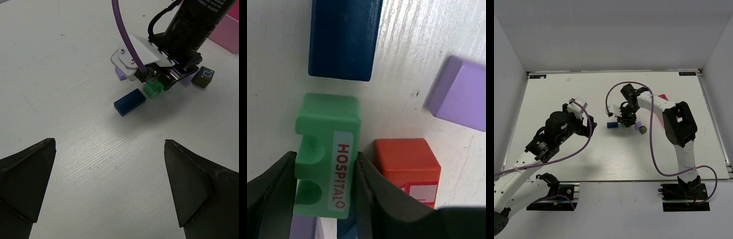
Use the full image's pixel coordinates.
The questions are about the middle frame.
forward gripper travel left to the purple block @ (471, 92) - 14 millimeters.
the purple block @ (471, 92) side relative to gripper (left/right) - Right.
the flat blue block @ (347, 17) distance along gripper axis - 27 millimeters.
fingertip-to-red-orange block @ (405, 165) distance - 43 millimeters.
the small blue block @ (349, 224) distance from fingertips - 39 millimeters.
